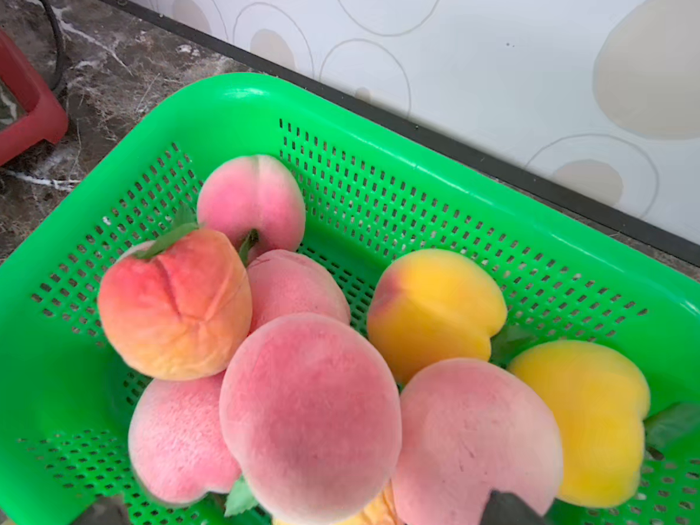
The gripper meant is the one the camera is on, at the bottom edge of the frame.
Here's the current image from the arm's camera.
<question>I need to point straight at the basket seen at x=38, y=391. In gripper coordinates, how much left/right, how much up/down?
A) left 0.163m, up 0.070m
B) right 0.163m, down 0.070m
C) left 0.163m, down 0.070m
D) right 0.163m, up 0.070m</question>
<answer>C</answer>
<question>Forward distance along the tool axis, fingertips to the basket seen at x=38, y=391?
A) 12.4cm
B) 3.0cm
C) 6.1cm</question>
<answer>A</answer>
